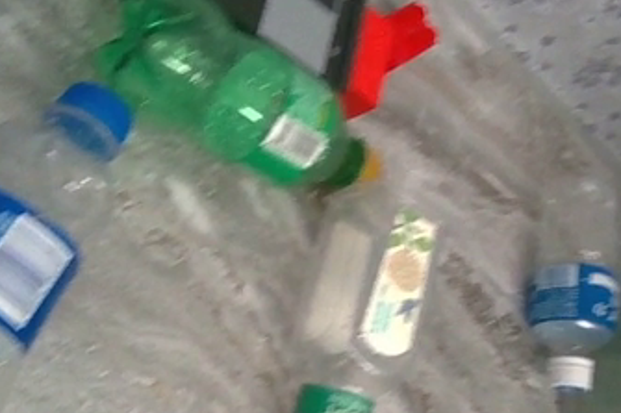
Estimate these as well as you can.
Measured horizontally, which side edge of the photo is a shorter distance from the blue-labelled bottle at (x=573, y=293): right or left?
right
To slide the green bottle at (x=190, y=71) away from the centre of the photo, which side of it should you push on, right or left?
right
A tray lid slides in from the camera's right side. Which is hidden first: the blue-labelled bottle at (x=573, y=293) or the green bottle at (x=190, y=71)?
the blue-labelled bottle
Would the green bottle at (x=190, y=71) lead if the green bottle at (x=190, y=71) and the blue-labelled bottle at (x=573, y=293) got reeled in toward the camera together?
yes
